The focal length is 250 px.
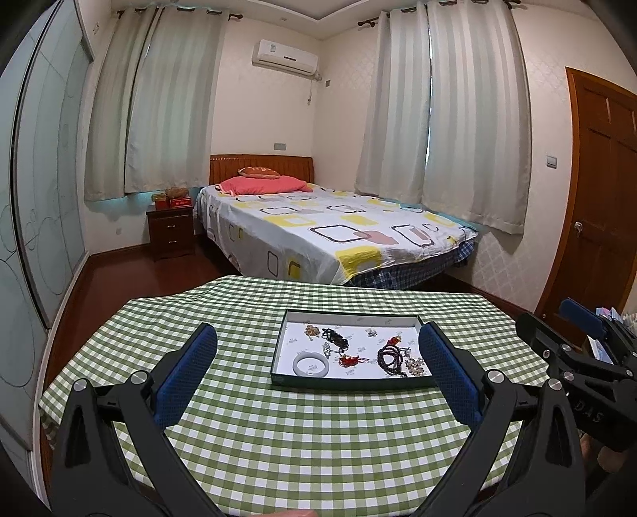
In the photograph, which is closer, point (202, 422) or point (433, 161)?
point (202, 422)

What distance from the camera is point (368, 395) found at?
1.255 feet

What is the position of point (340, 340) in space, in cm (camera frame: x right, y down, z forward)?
(4.8, 18.6, 52.3)

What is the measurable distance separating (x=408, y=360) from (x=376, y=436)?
0.196m

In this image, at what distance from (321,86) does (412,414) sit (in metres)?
3.464

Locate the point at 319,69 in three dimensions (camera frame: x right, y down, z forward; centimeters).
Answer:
(0.4, -253.6, 262.1)

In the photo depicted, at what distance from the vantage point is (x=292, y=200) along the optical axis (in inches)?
76.09

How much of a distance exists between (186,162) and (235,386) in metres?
2.374

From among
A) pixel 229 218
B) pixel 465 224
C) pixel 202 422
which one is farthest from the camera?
pixel 465 224

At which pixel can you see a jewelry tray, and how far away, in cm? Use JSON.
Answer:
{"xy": [351, 382], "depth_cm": 38.1}

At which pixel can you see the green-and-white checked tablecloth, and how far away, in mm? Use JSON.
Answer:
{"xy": [303, 438], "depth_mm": 295}

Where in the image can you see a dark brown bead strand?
(389,358)

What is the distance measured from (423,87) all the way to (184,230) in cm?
252.3

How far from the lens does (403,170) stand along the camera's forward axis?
2.007 meters

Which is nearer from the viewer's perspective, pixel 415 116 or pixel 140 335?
pixel 140 335

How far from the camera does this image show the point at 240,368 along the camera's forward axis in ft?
1.386

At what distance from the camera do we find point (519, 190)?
1260 millimetres

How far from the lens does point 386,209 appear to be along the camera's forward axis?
6.043 feet

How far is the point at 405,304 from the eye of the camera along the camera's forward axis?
721mm

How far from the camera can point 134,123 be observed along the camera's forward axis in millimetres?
1549

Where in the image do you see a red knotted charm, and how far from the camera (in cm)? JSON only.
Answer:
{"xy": [351, 360], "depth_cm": 45.9}

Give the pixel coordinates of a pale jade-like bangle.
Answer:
[311, 364]
